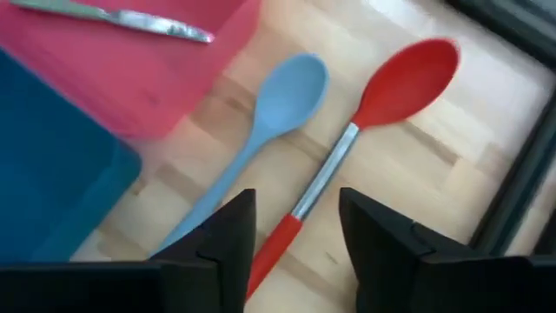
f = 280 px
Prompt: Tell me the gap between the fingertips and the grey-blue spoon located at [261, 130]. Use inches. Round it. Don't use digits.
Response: Six inches

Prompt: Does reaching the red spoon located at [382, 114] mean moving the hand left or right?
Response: Right

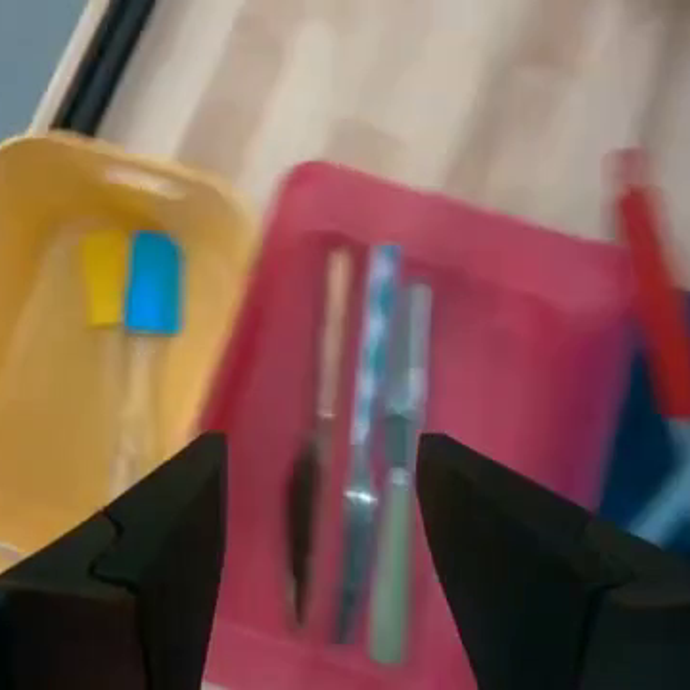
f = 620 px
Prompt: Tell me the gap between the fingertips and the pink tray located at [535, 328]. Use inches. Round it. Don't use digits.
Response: Twelve inches

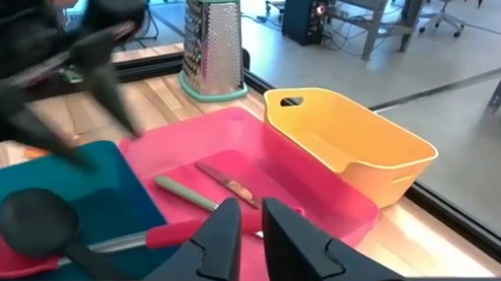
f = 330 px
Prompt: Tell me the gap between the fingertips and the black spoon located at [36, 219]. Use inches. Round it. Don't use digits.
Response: Twelve inches

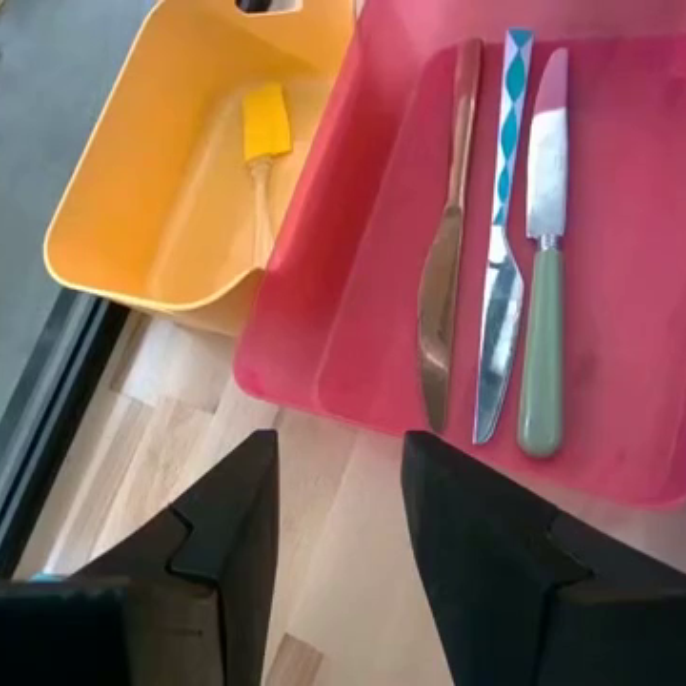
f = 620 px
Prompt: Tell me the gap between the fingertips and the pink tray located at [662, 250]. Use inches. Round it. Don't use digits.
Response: Nine inches

